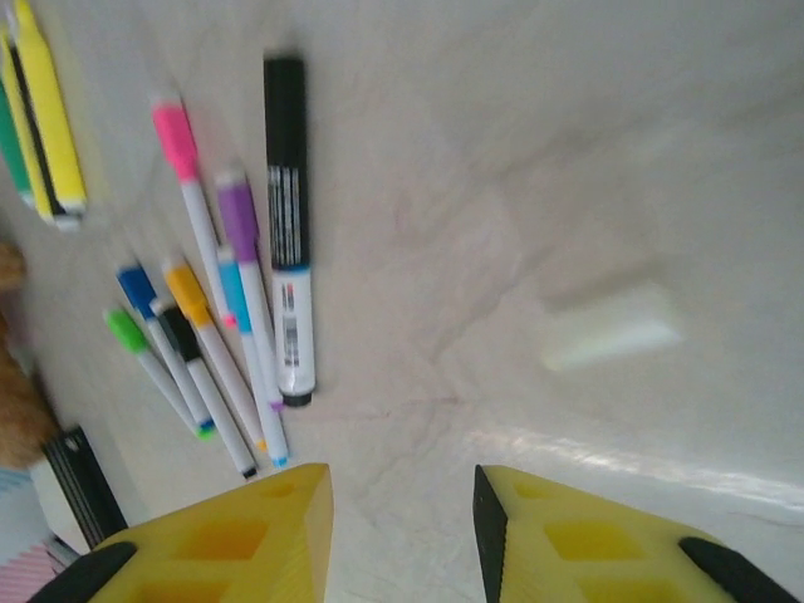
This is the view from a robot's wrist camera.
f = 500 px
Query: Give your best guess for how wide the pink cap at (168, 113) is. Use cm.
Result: 1.4 cm
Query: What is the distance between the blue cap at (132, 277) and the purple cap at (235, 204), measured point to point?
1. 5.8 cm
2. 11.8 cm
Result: 2
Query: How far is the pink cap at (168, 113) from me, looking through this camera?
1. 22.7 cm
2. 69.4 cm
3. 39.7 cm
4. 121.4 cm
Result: 1
